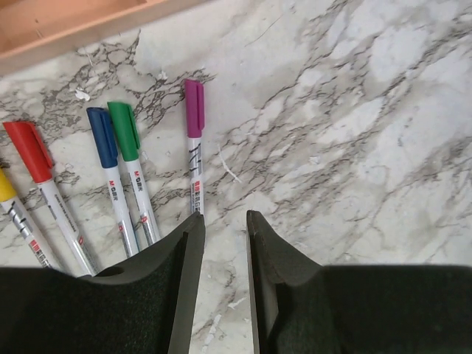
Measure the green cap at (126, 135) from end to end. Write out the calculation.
Real size ≈ 4.1 cm
Edge pixels: (118, 101), (133, 160)
Size in the image = √((133 - 118)² + (160 - 101)²) = 61 px
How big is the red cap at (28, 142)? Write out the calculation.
Real size ≈ 4.0 cm
Edge pixels: (17, 122), (49, 179)
Size in the image = √((49 - 17)² + (179 - 122)²) = 65 px
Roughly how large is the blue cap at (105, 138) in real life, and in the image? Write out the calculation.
Real size ≈ 4.0 cm
Edge pixels: (96, 107), (113, 166)
Size in the image = √((113 - 96)² + (166 - 107)²) = 61 px
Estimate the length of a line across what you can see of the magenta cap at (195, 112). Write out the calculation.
Real size ≈ 4.0 cm
Edge pixels: (193, 80), (197, 137)
Size in the image = √((197 - 193)² + (137 - 80)²) = 57 px
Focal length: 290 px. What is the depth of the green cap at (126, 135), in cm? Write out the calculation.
Depth = focal length × real size / size in the image = 290 × 4.1 / 61 = 19.5 cm
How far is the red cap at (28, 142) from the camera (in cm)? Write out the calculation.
Depth = focal length × real size / size in the image = 290 × 4.0 / 65 = 17.8 cm
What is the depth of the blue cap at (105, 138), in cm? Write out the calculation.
Depth = focal length × real size / size in the image = 290 × 4.0 / 61 = 19.0 cm
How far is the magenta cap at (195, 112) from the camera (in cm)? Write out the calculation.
Depth = focal length × real size / size in the image = 290 × 4.0 / 57 = 20.4 cm
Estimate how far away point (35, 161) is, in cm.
18.5
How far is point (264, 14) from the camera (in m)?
0.21
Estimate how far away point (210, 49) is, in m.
0.21
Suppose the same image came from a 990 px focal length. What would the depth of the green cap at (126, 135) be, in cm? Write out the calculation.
Depth = focal length × real size / size in the image = 990 × 4.1 / 61 = 66.5 cm
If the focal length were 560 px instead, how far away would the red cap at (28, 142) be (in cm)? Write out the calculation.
Depth = focal length × real size / size in the image = 560 × 4.0 / 65 = 34.5 cm
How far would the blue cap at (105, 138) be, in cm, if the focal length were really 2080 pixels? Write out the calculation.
Depth = focal length × real size / size in the image = 2080 × 4.0 / 61 = 136.4 cm
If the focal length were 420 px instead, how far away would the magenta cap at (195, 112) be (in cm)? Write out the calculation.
Depth = focal length × real size / size in the image = 420 × 4.0 / 57 = 29.5 cm
